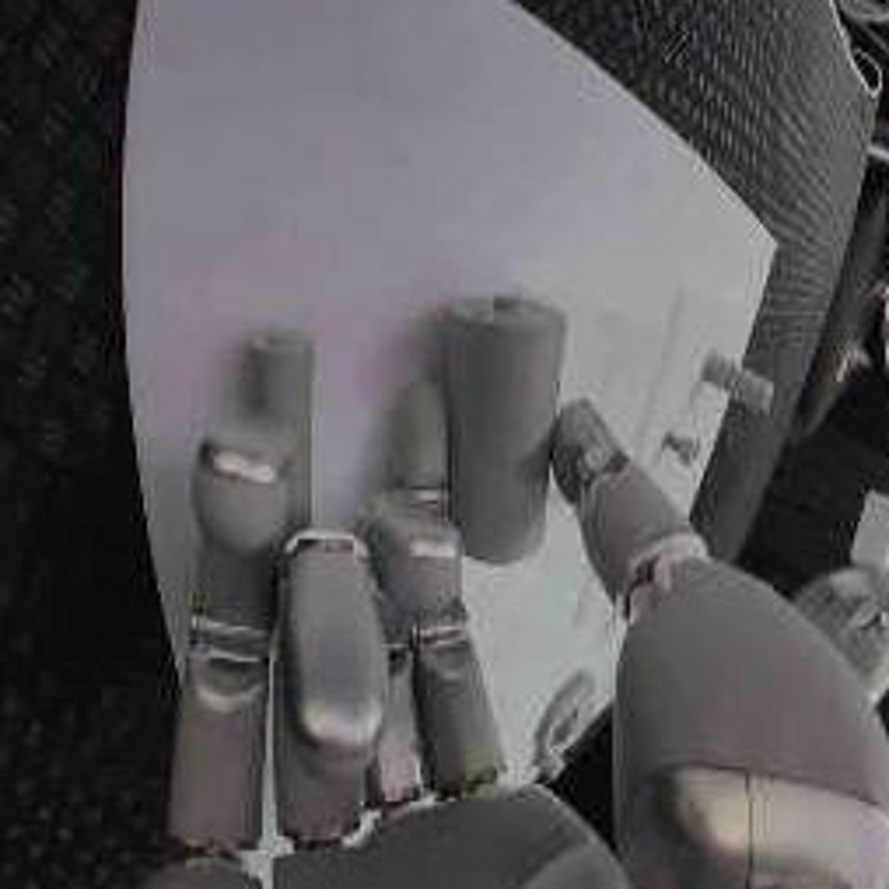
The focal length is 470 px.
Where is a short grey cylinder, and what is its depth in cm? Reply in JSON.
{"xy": [502, 355], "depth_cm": 11.6}
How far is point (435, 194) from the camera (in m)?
0.107
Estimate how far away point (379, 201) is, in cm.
9.9
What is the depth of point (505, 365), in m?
0.117
